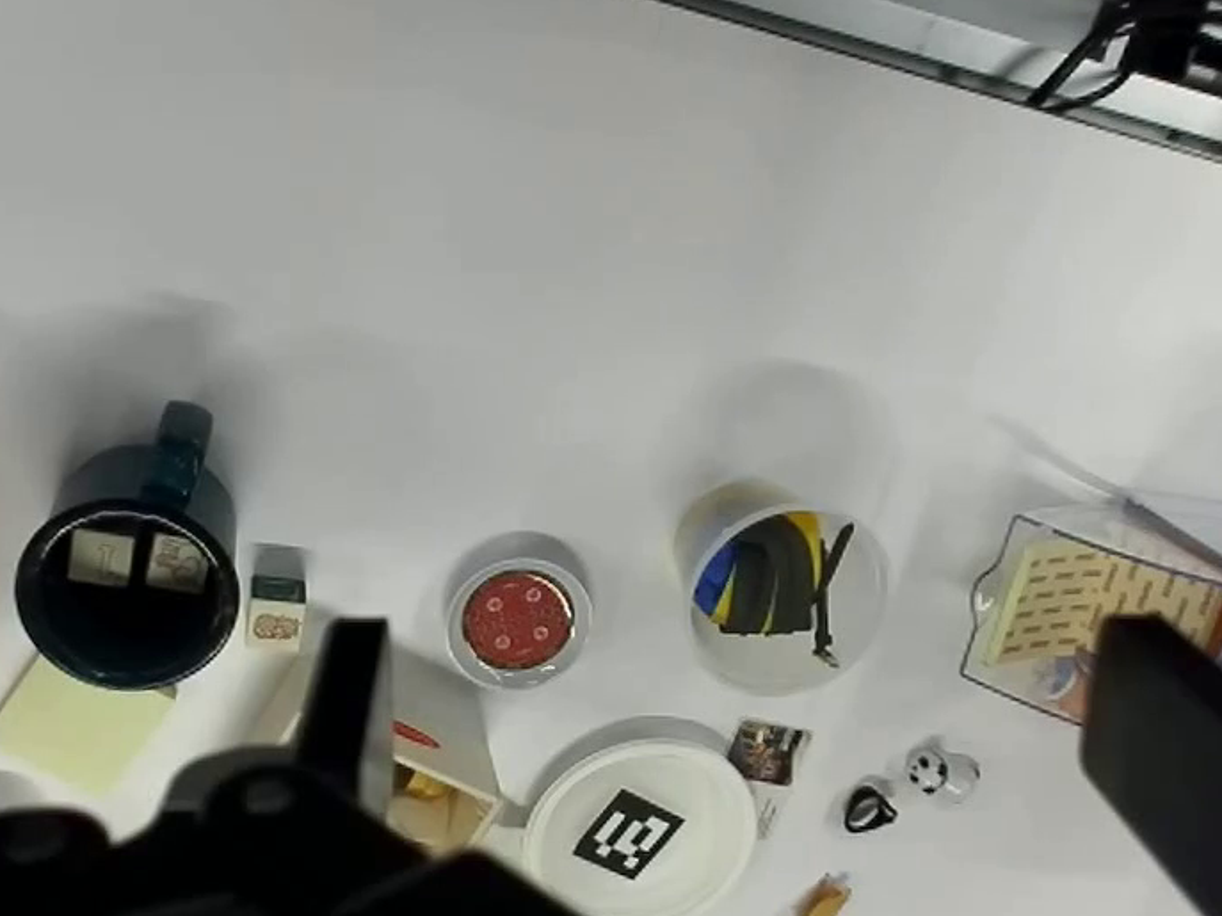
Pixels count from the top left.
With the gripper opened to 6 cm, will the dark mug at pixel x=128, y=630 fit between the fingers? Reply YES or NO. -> NO
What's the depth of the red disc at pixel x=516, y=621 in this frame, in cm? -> about 75.7 cm
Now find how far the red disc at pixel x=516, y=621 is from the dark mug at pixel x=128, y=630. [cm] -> about 22.0 cm
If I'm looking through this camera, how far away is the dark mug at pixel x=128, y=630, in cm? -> about 66.4 cm
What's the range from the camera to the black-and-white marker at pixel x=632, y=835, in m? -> about 0.837 m
